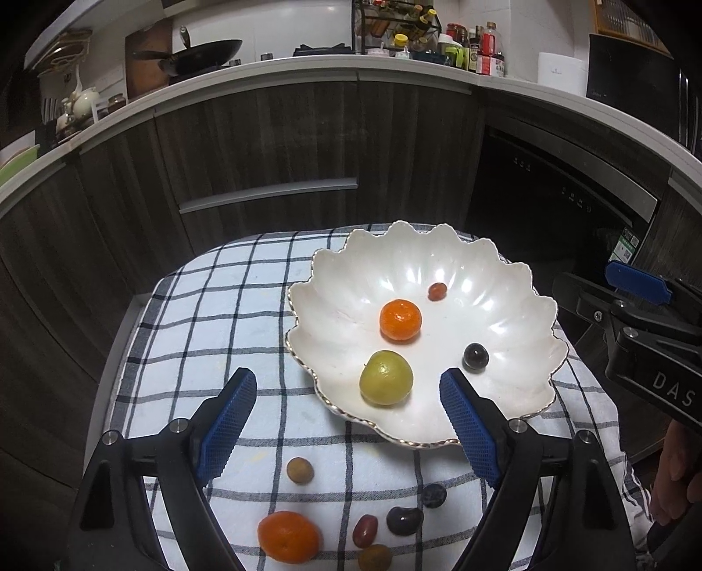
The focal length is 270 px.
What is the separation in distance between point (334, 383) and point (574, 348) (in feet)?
1.96

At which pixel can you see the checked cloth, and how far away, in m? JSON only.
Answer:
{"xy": [211, 307], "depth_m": 0.328}

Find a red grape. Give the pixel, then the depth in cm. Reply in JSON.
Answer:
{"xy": [365, 530], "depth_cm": 14.8}

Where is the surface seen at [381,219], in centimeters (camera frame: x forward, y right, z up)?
(90.2, 11.9, 27.5)

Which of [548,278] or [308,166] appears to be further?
[308,166]

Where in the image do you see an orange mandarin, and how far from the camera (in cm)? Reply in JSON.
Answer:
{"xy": [400, 320], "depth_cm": 26.8}

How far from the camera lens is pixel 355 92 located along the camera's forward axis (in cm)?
58.2

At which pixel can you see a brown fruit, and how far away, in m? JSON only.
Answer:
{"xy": [299, 470], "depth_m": 0.184}

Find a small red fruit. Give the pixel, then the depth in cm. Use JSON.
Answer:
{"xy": [437, 291], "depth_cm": 32.4}

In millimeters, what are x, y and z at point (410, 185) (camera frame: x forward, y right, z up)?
(821, 208, 376)

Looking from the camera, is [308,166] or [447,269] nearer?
[447,269]

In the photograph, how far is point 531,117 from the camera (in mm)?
438

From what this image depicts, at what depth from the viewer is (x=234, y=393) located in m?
0.09

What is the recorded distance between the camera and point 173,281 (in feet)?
1.19

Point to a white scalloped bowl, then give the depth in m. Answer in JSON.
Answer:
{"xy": [505, 280], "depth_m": 0.295}

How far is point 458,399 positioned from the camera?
0.307 ft

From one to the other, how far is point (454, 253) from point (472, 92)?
0.68 meters

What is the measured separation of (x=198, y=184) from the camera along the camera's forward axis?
0.69 m

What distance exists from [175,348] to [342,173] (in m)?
0.68

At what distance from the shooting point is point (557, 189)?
1.454 ft

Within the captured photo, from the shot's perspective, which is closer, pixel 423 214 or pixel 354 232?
pixel 354 232

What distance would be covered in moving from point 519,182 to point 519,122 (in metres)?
0.17

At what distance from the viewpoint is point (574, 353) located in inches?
10.15
